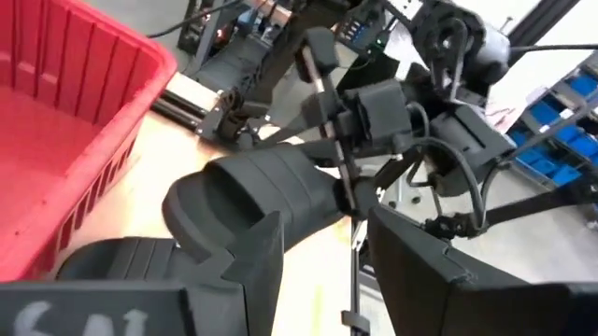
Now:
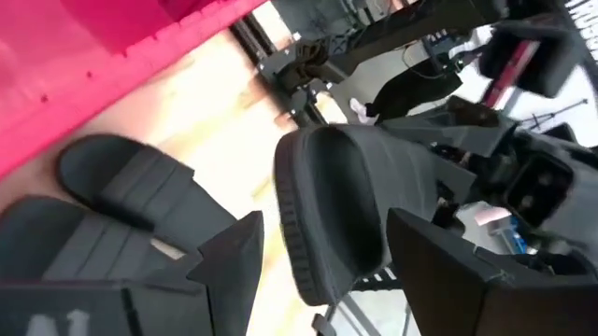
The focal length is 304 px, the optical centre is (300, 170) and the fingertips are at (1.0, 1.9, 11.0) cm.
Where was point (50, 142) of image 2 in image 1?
[34, 256]
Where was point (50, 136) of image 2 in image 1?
[31, 255]
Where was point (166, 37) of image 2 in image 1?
[94, 149]
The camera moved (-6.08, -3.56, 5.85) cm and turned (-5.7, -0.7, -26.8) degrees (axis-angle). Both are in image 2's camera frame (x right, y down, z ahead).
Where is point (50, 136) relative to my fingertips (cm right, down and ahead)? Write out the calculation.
In image 1: (31, 255)
Lens distortion: small
Without the rotation = (31, 255) rotated by (5.7, 0.7, 26.8) degrees = (36, 97)
Disparity in y = 97 − 136 = -39 px
Pixels from centre = 97 − 170 = -73 px
Depth = (focal length × move down − pixels from centre × move ahead) ÷ disparity = (304 × (-3.56) − (-73) × 5.85) ÷ (-39) = (-1082.24 − (-427.05)) ÷ (-39) = -655.19 ÷ (-39) = 16.8 cm
Right of the camera ≈ -14.1 cm
Down from the camera ≈ -1.9 cm
Offset = (right, down, depth) − fingertips = (-14.1, -1.9, 16.8) − (1.0, 1.9, 11.0) = (-15.1, -3.8, 5.8) cm
Would closing now pinch that exact spot? no
